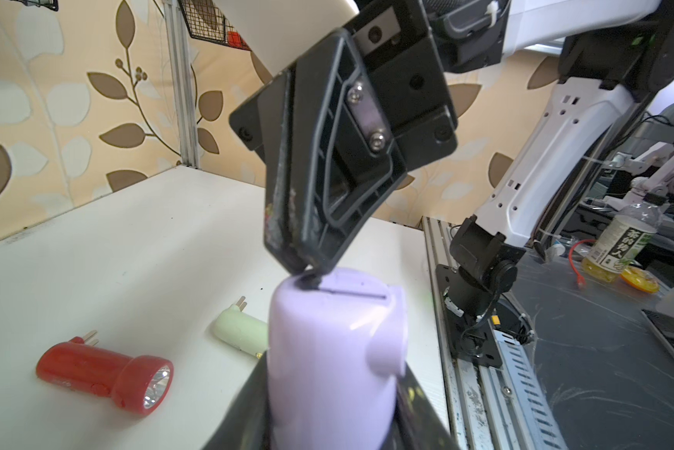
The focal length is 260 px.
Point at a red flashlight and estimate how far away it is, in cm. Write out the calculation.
Location: (94, 371)
Edges: (42, 355), (168, 392)
Span in pixels = √((168 − 42)² + (392 − 355)²) = 131 px
Physical span ≈ 12.8 cm
Depth = focal length × physical span / span in pixels = 260 × 12.8 / 131 = 25.4 cm
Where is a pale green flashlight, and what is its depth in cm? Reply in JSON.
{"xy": [241, 330], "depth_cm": 31.8}
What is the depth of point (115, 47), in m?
0.55
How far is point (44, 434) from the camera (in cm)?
23.5
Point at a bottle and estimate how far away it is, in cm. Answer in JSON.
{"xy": [620, 243], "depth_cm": 55.2}
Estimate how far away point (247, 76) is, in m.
0.69
